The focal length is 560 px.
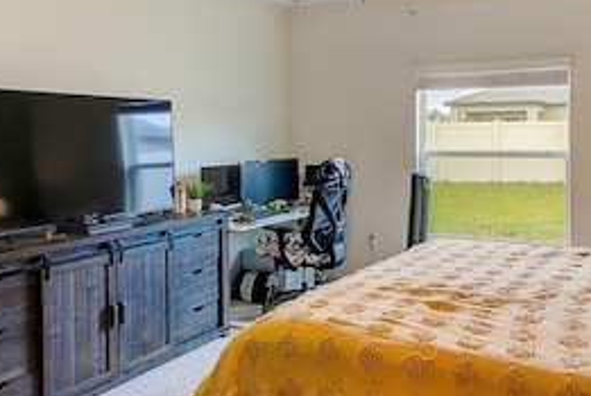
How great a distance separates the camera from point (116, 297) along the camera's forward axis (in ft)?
11.5

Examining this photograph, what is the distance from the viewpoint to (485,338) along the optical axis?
6.25 ft

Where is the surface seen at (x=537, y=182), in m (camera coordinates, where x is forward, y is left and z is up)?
(4.47, -2.10, 0.14)

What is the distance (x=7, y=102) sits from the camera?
123 inches

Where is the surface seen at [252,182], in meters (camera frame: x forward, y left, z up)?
(4.98, 0.31, 0.17)

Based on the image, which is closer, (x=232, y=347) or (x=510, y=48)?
(x=232, y=347)

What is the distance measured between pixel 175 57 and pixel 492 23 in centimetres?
260

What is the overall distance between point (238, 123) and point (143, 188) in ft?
4.89

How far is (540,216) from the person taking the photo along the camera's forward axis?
14.9ft

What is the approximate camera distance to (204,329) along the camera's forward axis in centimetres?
420

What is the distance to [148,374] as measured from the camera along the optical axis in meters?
3.75

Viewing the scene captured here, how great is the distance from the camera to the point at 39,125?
3.27 meters

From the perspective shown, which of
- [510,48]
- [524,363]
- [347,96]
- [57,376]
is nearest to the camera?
[524,363]

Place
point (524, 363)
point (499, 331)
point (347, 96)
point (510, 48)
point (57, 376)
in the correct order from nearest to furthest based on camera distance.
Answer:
1. point (524, 363)
2. point (499, 331)
3. point (57, 376)
4. point (510, 48)
5. point (347, 96)

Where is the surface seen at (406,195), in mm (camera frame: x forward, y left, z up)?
(5031, -1058, 38)

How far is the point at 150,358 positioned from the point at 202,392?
159cm

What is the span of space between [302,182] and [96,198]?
7.79 ft

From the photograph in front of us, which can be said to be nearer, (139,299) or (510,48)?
(139,299)

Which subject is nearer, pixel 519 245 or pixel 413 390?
pixel 413 390

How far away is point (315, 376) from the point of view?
79.1 inches

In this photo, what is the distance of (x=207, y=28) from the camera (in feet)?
15.5

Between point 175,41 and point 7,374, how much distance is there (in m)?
2.50

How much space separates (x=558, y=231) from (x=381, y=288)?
260cm
